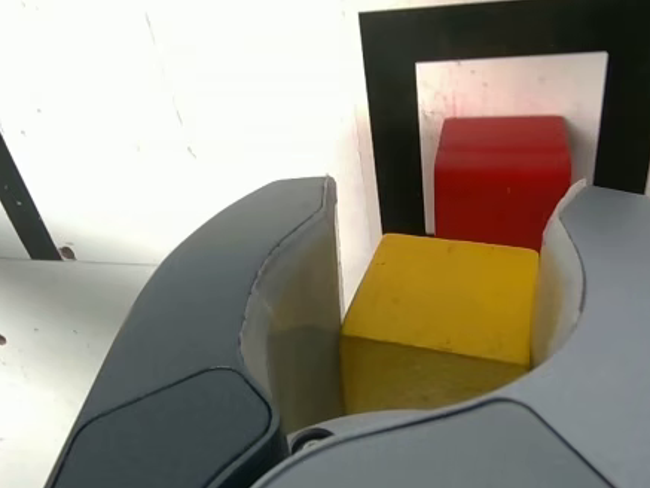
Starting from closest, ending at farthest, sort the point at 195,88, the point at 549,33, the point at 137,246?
the point at 549,33 < the point at 195,88 < the point at 137,246

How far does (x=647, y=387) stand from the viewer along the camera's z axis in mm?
63

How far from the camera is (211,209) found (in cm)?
25.7

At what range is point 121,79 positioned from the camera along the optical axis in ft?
0.76

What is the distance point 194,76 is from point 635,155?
0.535 ft

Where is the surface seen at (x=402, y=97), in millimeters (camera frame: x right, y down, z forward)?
(28, -52, 207)

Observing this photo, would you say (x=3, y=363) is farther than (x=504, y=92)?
Yes

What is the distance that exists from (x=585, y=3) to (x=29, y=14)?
0.662 feet

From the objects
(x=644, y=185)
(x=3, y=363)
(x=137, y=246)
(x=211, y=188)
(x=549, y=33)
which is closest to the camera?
(x=549, y=33)

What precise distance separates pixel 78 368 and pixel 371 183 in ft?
0.75

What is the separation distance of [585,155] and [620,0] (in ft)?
0.17

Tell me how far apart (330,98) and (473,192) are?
0.07 meters

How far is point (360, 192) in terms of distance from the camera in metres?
0.23

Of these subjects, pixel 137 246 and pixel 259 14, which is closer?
pixel 259 14

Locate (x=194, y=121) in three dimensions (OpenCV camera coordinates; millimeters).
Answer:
(-53, -49, 234)

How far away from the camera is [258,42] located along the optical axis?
208 millimetres

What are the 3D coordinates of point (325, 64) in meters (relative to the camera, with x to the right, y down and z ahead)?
(0.000, -0.064, 0.207)

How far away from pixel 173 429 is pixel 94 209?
22.8cm

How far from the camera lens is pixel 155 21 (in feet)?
0.70

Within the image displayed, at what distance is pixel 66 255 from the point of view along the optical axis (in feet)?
0.98

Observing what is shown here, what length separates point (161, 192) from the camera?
0.26m

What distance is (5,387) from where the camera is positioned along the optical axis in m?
0.39

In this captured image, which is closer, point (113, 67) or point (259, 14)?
point (259, 14)
